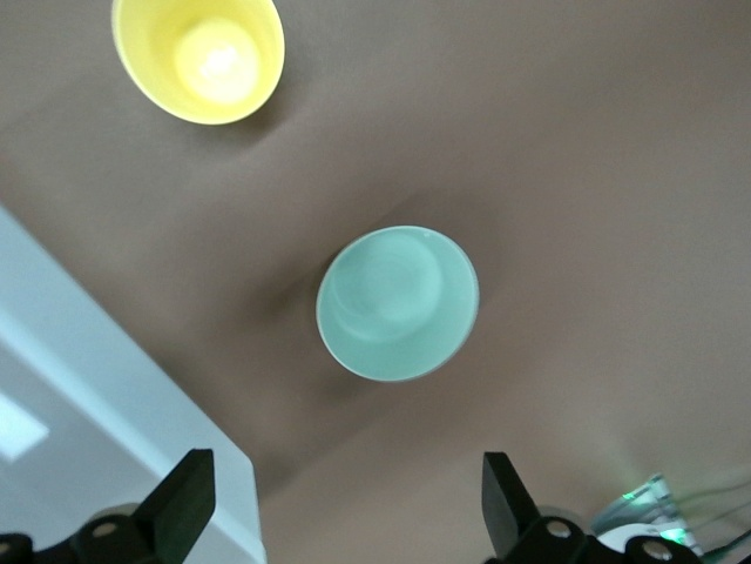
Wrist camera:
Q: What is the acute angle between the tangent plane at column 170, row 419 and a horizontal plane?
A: 80 degrees
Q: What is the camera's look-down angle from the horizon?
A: 67 degrees
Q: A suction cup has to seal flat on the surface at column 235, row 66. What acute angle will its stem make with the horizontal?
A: 89 degrees
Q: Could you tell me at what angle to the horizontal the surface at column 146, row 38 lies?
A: 76 degrees
